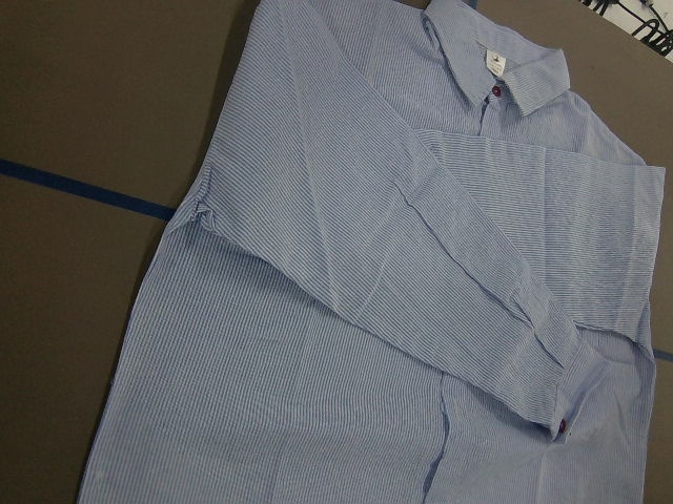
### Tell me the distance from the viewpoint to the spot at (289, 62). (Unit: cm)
Roughly 41 cm

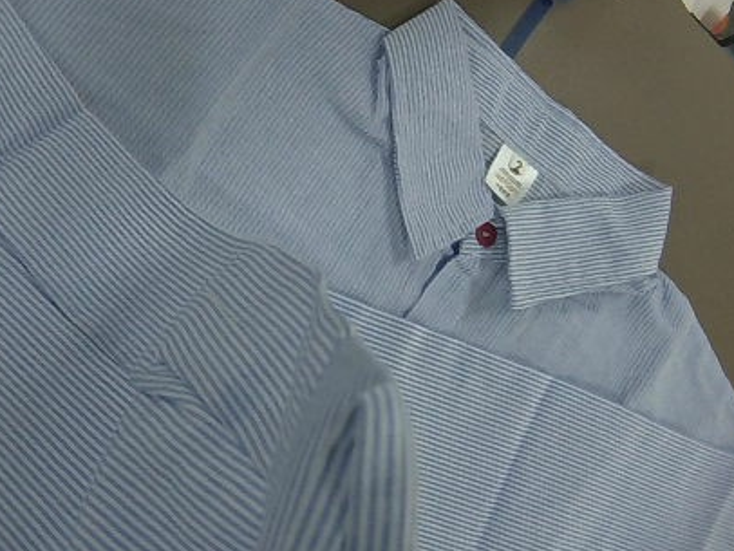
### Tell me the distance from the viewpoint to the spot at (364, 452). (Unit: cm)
Roughly 18 cm

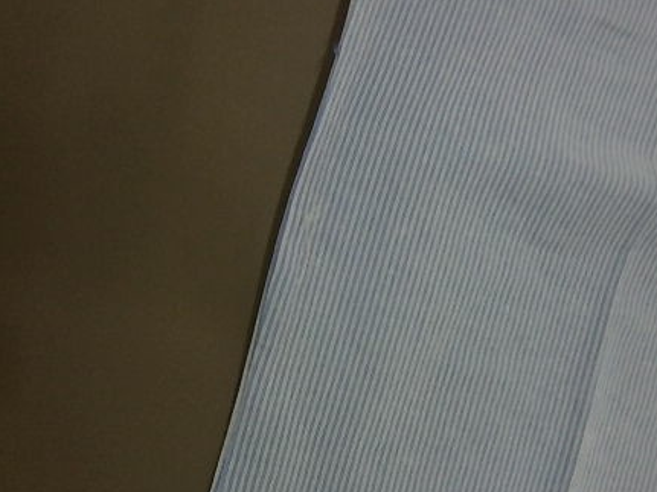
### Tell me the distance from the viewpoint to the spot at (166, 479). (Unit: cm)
Roughly 23 cm

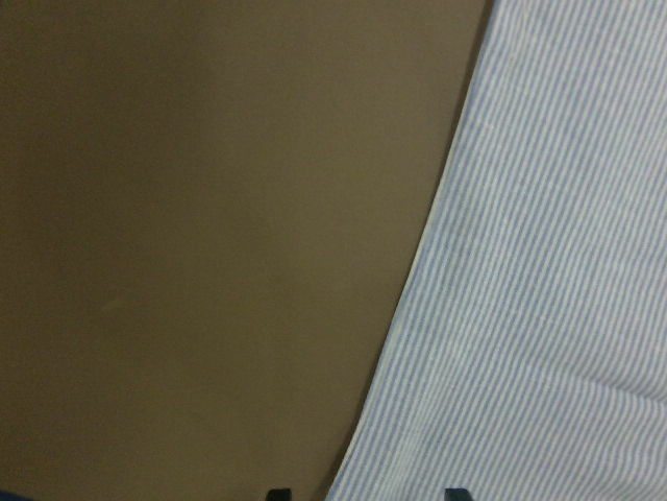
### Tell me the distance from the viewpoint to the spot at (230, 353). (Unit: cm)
Roughly 16 cm

